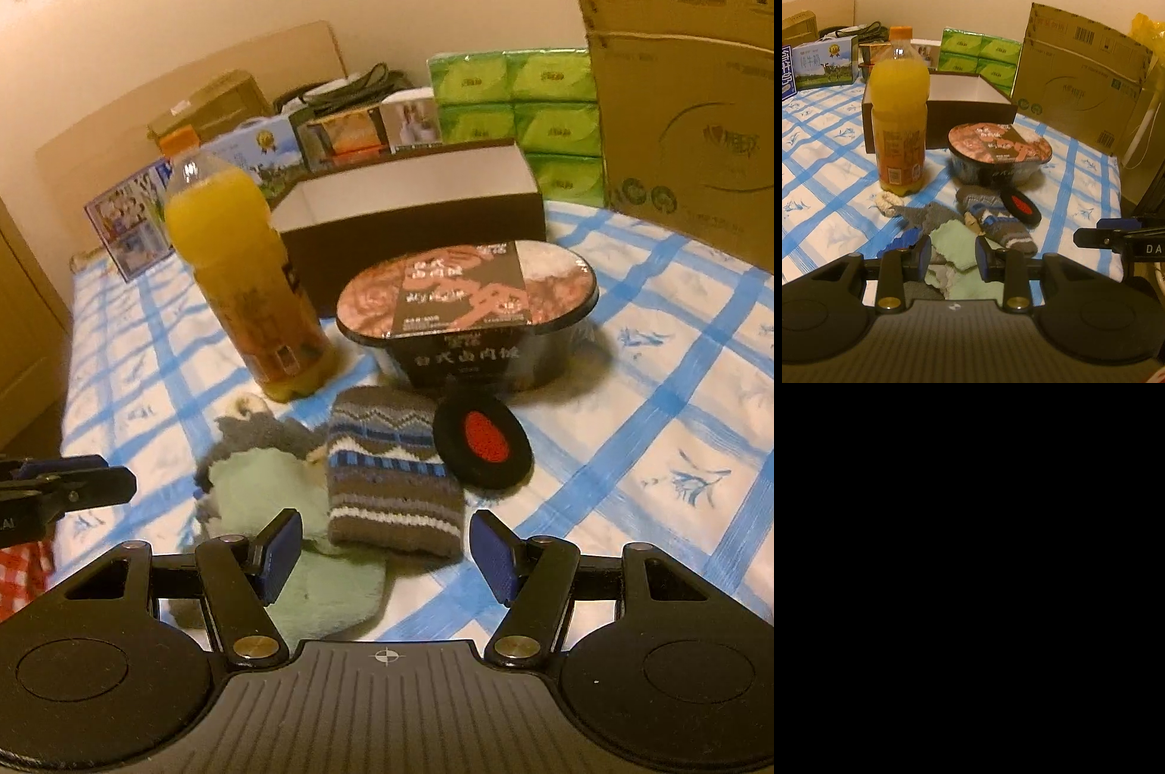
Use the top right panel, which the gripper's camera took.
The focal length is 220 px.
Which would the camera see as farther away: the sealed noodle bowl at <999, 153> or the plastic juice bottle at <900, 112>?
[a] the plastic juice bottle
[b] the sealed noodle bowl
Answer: [b] the sealed noodle bowl
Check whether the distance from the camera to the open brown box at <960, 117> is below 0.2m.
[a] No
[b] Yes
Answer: [a] No
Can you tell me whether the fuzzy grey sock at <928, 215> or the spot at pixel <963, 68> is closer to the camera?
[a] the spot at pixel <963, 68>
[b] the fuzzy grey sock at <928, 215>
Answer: [b] the fuzzy grey sock at <928, 215>
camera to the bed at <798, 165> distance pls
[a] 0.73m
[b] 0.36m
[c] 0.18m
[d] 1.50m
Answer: [b] 0.36m
